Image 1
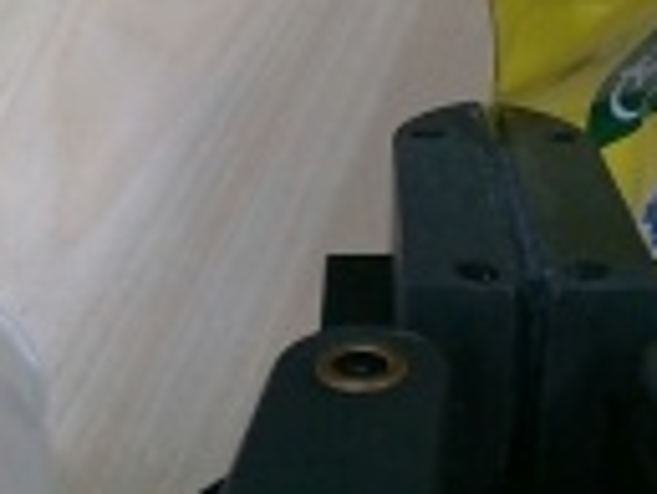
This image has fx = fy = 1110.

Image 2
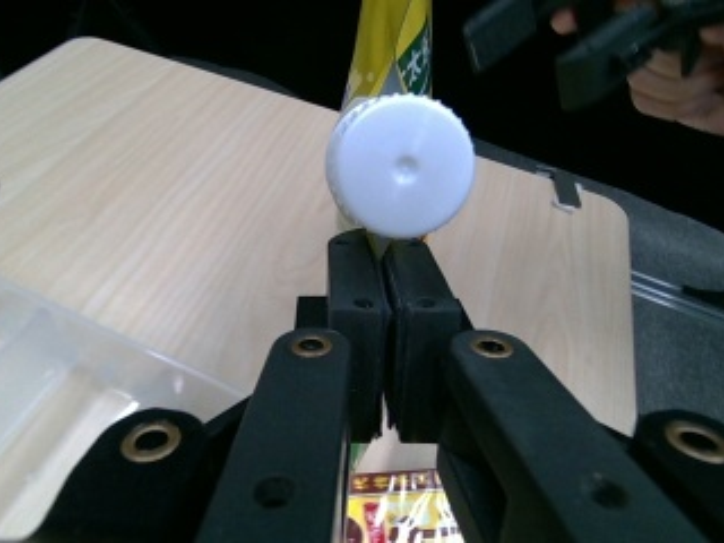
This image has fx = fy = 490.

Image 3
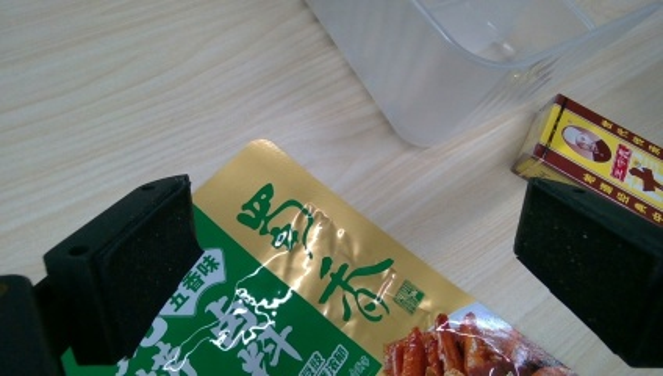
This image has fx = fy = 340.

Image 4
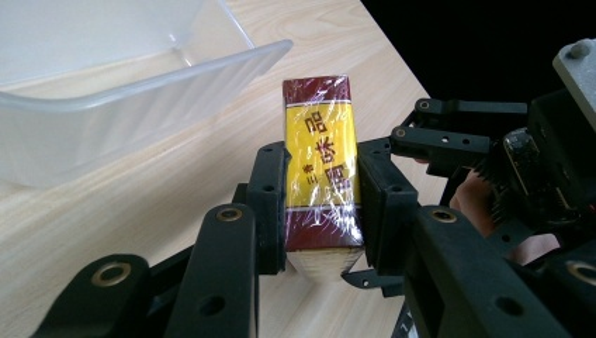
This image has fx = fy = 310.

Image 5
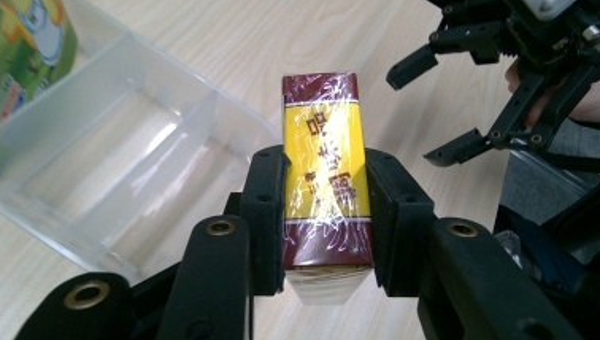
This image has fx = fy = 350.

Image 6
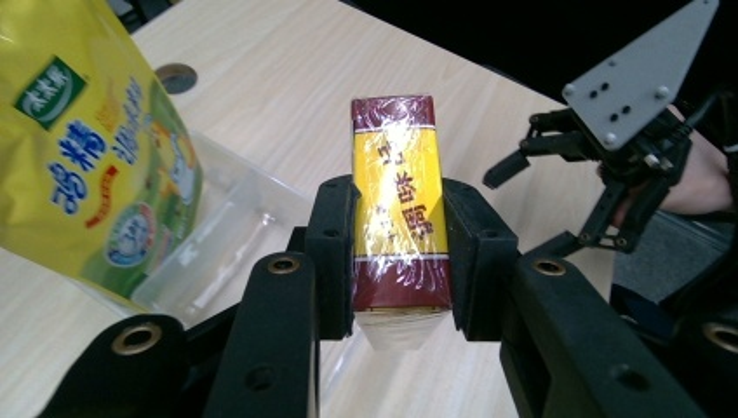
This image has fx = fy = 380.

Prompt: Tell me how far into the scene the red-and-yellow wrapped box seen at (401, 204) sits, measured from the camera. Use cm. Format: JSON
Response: {"result_cm": 10.3}

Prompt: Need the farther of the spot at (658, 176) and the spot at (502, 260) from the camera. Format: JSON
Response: {"result": "spot at (658, 176)"}

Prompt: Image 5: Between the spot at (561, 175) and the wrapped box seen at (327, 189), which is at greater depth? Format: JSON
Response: {"result": "spot at (561, 175)"}

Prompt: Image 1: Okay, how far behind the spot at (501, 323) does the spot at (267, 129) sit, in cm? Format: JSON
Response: {"result_cm": 18.5}

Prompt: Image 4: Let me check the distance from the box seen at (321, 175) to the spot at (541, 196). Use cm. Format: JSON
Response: {"result_cm": 11.3}

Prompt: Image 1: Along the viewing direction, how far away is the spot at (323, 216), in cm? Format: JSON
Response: {"result_cm": 25.9}

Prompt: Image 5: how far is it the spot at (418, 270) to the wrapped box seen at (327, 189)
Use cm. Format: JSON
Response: {"result_cm": 3.2}

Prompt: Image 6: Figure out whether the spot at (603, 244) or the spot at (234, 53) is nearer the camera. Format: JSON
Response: {"result": "spot at (603, 244)"}

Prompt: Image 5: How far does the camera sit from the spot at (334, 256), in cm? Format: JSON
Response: {"result_cm": 9.1}

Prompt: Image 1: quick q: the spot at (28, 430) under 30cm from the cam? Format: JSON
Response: {"result": true}

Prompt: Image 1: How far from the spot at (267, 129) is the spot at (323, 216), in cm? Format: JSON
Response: {"result_cm": 2.8}

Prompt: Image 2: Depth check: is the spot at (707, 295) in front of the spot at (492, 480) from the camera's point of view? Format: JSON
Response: {"result": false}

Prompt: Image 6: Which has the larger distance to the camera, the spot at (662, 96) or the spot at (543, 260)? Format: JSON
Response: {"result": "spot at (662, 96)"}

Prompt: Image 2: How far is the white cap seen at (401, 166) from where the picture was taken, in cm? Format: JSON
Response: {"result_cm": 8.8}

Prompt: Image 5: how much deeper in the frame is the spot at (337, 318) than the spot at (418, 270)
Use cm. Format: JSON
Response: {"result_cm": 17.3}

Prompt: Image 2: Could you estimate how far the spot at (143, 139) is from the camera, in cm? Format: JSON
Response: {"result_cm": 43.2}

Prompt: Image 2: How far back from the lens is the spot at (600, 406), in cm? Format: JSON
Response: {"result_cm": 33.4}

